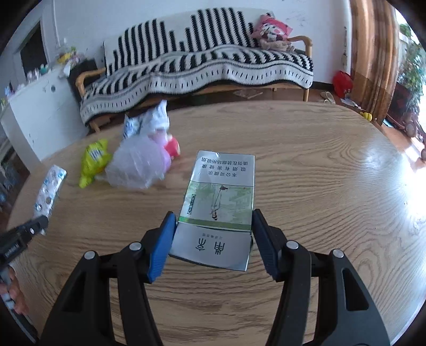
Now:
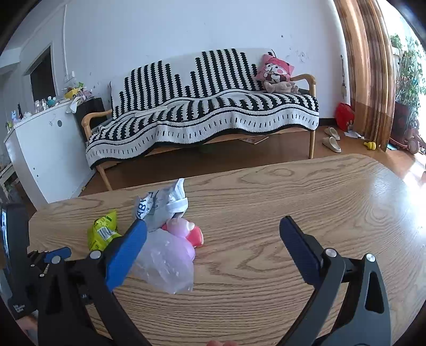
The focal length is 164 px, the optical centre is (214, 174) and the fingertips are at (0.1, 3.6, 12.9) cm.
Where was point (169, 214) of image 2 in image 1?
[151, 130]
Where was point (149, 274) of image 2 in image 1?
[128, 174]
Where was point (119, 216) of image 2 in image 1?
[110, 143]
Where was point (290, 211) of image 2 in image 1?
[264, 135]
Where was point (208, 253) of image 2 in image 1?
[183, 163]
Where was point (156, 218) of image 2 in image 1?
[141, 135]
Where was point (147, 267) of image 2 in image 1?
[127, 167]
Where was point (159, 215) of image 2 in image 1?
[143, 132]
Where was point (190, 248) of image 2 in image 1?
[167, 156]
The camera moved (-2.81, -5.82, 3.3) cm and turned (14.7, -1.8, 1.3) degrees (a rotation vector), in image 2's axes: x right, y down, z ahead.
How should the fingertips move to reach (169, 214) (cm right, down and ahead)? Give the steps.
In image 1: (151, 130)
Lens distortion: too large to triangulate
Depth by eye ≈ 20.9 cm
Right of the camera ≈ -6.0 cm
Down from the camera ≈ 5.4 cm
From the fingertips = (right, down, depth) − fingertips = (-6.0, 5.4, 20.9) − (0.1, 3.6, 12.9) = (-6.1, 1.8, 8.0) cm
Between the fingers? no
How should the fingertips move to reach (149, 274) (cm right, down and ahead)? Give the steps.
In image 1: (128, 174)
Lens distortion: too large to triangulate
Depth by eye ≈ 13.8 cm
Right of the camera ≈ -6.8 cm
Down from the camera ≈ 10.4 cm
From the fingertips = (right, down, depth) − fingertips = (-6.8, 10.4, 13.8) − (0.1, 3.6, 12.9) = (-6.9, 6.8, 0.9) cm
Between the fingers? no
